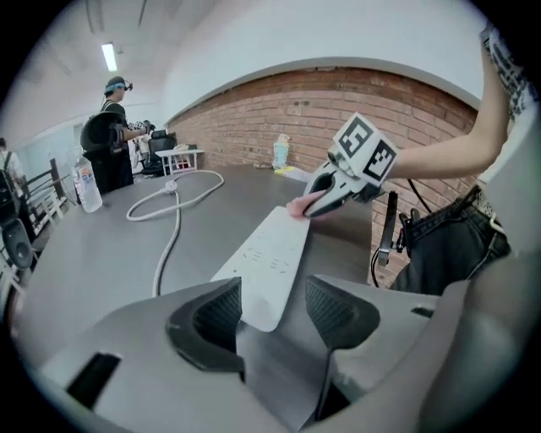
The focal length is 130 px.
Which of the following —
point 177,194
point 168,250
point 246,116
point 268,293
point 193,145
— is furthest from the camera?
point 193,145

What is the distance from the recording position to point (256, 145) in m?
1.017

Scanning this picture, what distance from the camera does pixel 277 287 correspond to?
134mm

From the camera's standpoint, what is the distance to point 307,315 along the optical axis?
0.434ft

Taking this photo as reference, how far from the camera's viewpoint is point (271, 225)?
23.2 centimetres

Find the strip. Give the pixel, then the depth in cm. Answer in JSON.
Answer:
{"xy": [271, 253], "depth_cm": 17.6}

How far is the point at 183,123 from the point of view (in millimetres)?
1945

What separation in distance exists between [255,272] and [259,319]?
2.10 inches

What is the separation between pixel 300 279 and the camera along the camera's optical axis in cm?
17.8

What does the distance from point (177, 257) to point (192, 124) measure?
247.5 centimetres

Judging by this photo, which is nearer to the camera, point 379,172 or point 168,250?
point 379,172

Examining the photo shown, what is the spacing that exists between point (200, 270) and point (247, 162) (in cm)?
115.2

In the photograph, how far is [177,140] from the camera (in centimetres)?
237.5

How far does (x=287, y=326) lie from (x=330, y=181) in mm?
252

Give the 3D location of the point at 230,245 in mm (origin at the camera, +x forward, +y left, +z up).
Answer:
(218, 72, -54)

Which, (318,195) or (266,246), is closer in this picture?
(266,246)

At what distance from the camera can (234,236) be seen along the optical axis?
0.786 ft

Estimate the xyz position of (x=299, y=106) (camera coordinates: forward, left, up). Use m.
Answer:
(0.675, -0.187, 0.714)
